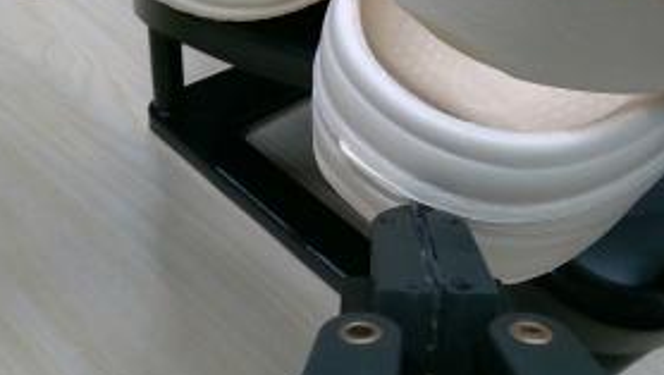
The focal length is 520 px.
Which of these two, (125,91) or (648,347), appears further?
(125,91)

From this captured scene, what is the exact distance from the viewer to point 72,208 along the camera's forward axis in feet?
0.866

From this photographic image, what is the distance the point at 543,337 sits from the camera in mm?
69

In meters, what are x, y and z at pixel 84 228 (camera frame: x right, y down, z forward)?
(-0.118, 0.020, 0.257)

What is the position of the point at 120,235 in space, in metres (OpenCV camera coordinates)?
(-0.101, 0.023, 0.257)

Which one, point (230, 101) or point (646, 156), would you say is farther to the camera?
point (230, 101)

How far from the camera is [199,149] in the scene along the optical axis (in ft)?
0.946

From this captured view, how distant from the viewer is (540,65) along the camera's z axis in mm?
107

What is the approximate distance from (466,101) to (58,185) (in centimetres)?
22.0

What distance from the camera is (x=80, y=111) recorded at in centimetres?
31.1

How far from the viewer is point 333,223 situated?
26.7cm

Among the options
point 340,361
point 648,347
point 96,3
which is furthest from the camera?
point 96,3

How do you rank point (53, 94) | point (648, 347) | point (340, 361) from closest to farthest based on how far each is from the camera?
point (340, 361) → point (648, 347) → point (53, 94)

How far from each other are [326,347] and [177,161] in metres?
0.248

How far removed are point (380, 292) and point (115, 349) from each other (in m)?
0.178

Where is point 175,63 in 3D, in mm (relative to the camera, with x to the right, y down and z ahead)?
(-81, -65, 281)

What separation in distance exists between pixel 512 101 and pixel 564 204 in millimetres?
33

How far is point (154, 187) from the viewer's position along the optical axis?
0.923ft

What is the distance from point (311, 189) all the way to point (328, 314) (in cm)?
7.9

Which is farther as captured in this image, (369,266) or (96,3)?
(96,3)

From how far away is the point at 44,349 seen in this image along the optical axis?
214mm

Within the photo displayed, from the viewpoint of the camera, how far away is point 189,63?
1.174ft

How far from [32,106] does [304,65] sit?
0.193 meters
